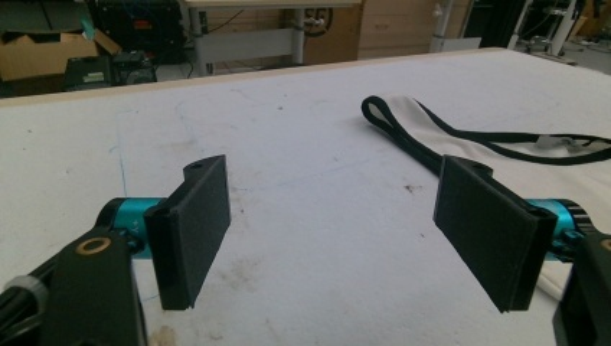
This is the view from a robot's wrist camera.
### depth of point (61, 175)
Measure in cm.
about 20.8 cm

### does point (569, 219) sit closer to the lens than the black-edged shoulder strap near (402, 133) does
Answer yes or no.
yes

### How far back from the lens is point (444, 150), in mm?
about 261 mm

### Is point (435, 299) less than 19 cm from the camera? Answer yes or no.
yes

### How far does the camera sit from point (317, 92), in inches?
about 13.9 in

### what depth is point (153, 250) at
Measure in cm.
about 6.9 cm

